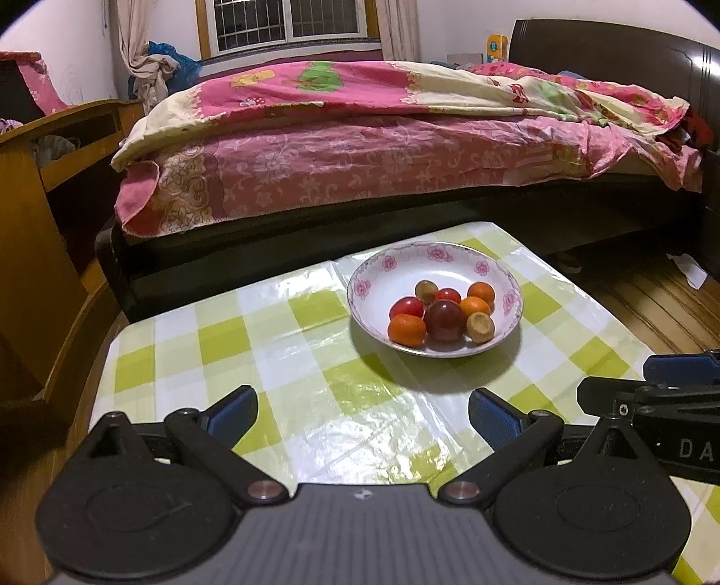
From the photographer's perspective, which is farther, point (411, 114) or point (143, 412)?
point (411, 114)

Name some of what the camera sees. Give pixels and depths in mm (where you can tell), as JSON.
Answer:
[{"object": "wooden desk", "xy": [49, 148]}, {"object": "barred window", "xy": [288, 23]}, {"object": "pink floral quilt", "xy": [361, 134], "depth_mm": 395}, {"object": "green-and-white checked plastic cloth", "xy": [288, 332], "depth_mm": 348}, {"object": "white floral-rimmed bowl", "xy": [480, 267], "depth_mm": 379}, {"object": "large dark red plum-like fruit", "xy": [443, 320], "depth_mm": 300}]

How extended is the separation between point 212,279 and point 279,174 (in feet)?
0.52

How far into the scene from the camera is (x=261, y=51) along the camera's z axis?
6.408 feet

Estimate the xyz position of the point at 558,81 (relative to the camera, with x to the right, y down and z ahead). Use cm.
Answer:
(90.8, -108.1, 109.3)

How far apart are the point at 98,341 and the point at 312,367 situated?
0.77m

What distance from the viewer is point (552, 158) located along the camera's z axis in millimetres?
479

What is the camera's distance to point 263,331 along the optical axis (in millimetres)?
348

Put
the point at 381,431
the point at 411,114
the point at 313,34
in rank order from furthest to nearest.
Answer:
the point at 313,34 → the point at 411,114 → the point at 381,431

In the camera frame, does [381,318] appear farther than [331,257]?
No

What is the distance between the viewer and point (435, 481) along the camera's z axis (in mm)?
224

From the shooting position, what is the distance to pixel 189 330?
0.35 m

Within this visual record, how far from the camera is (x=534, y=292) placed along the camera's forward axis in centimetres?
37.2

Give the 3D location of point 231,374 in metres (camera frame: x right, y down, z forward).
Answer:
(-0.130, 0.061, 0.305)

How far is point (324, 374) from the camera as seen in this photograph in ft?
1.00

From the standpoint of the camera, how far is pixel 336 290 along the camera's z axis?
0.39 metres

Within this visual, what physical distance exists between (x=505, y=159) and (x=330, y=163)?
0.914ft

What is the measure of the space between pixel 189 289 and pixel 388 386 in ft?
0.93
